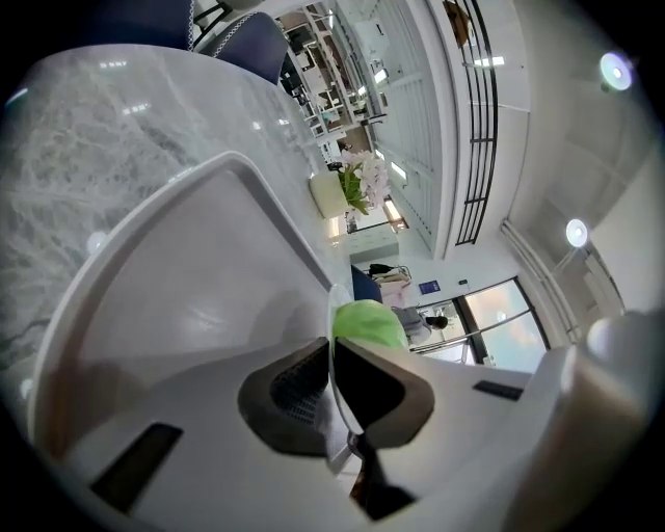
The distance between the lens and point (273, 144) is 0.2 meters.
The distance between the lens and point (428, 148) is 2.4 meters.
The distance between the lens and point (466, 337) is 2.4 meters.
